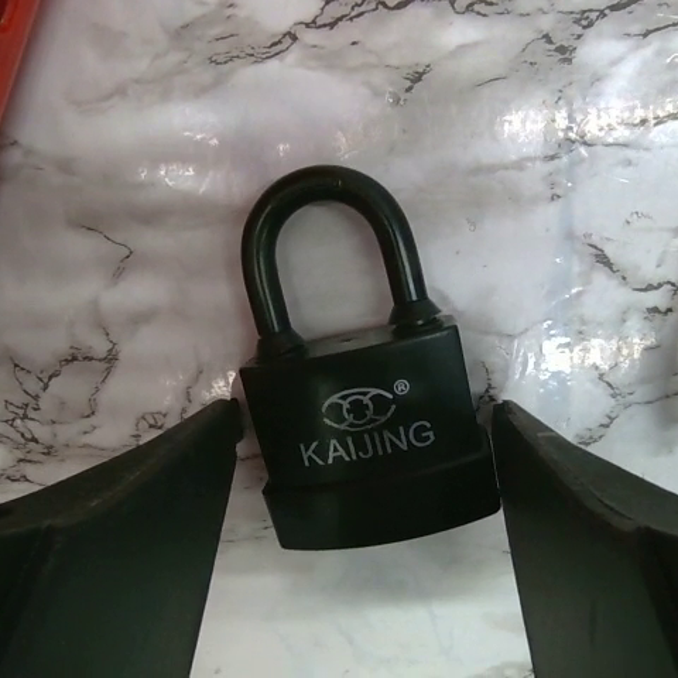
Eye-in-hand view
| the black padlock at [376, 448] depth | 13.1 cm. |
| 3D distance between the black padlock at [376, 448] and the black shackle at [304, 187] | 6.4 cm. |
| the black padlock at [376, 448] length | 9.1 cm. |
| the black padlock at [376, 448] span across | 5.3 cm. |
